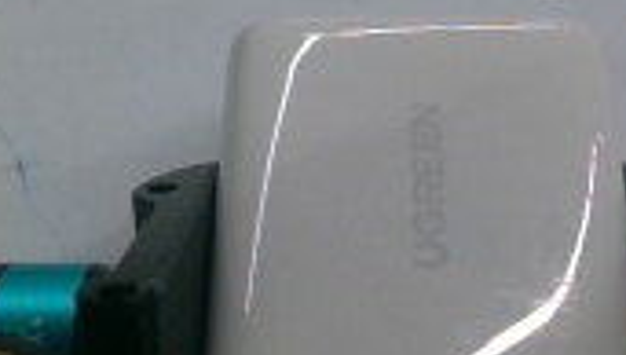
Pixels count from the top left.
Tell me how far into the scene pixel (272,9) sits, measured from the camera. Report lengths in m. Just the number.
0.136
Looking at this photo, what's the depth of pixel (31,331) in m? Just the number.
0.077
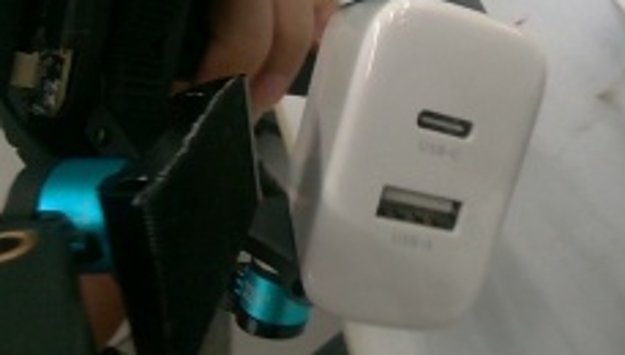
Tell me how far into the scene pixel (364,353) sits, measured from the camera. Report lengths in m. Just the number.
0.236
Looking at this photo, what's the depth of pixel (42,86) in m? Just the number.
0.161
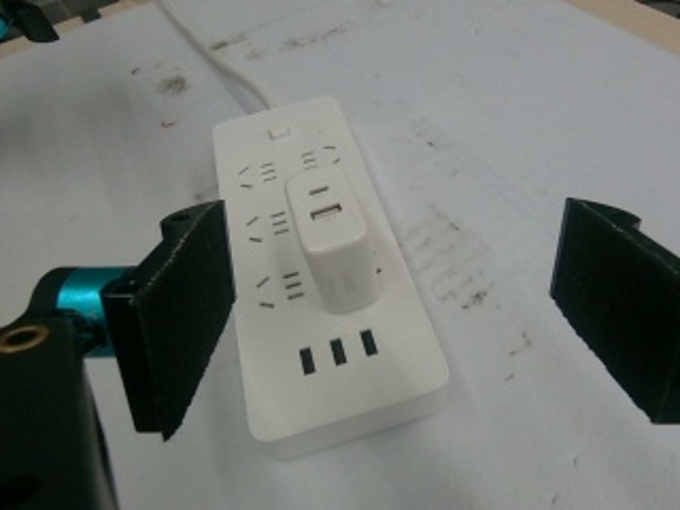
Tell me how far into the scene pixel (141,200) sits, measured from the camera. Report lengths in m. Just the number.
0.321
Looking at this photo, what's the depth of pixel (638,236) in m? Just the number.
0.088
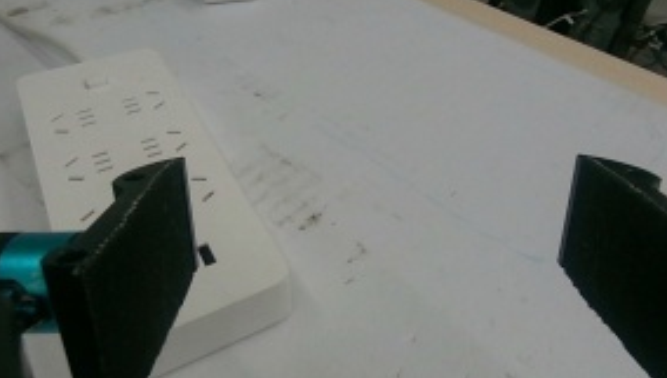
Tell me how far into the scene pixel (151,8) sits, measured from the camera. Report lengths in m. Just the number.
0.454
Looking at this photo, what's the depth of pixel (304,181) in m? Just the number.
0.297
